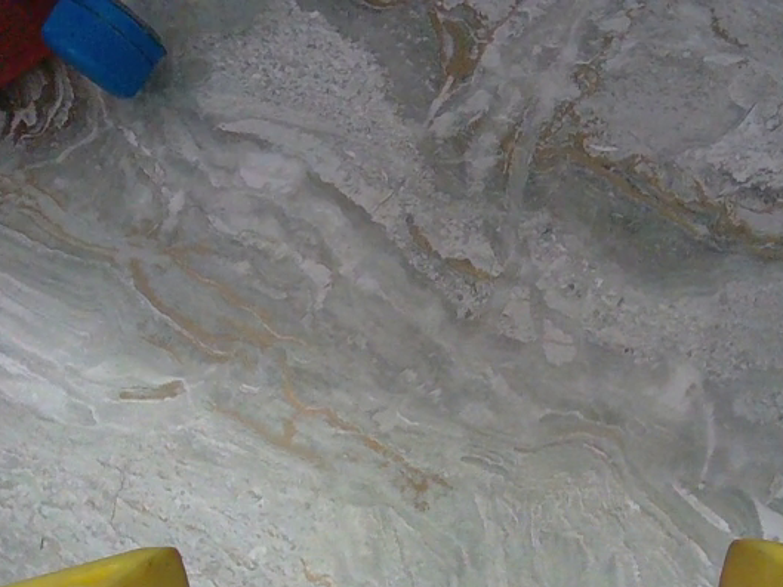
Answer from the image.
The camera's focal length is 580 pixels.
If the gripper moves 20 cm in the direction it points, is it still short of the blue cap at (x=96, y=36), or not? No.
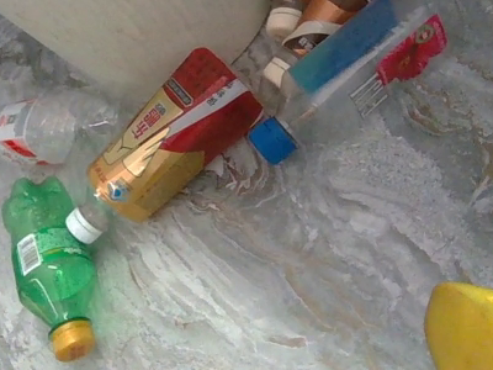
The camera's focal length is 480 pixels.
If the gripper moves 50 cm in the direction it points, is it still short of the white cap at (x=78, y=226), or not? No.
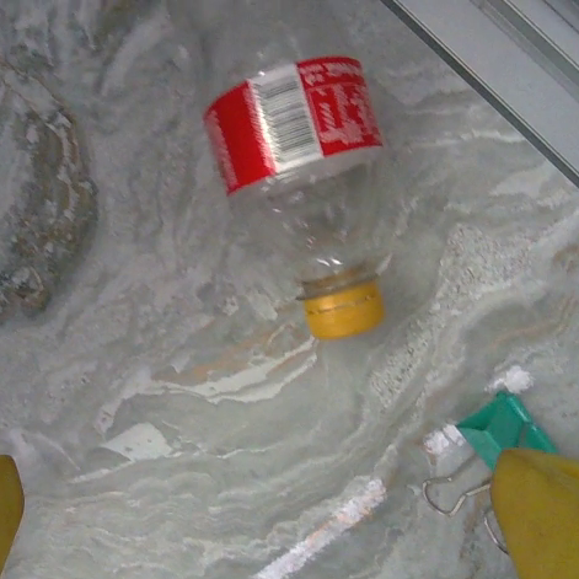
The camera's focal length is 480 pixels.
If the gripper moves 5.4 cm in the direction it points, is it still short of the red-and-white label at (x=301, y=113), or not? Yes.
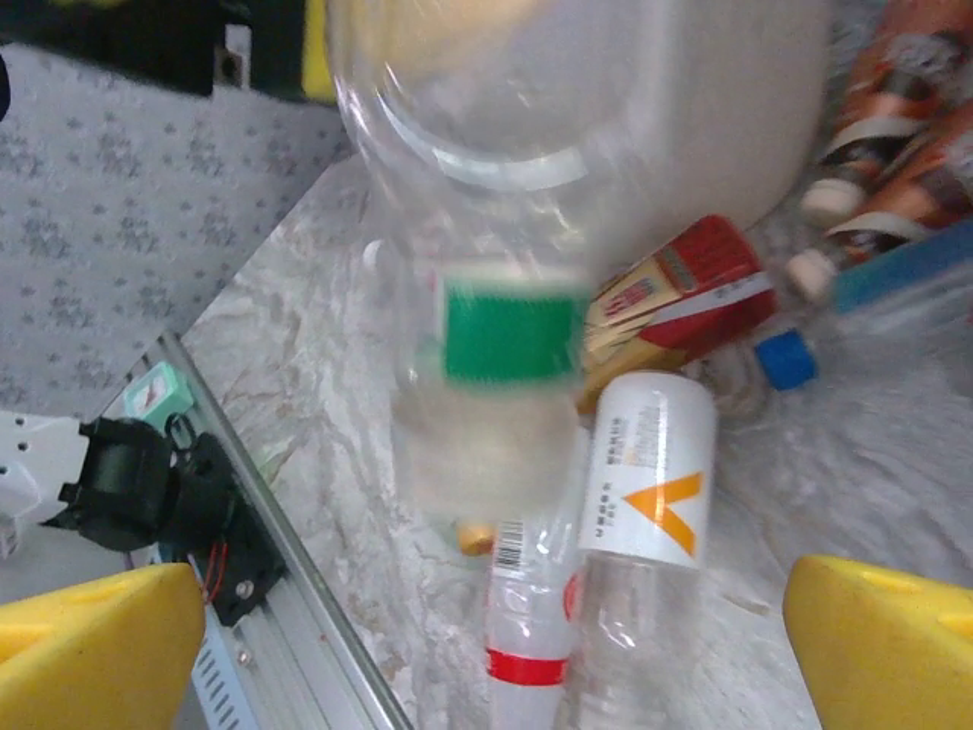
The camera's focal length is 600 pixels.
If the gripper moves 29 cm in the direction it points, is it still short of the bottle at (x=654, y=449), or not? No.
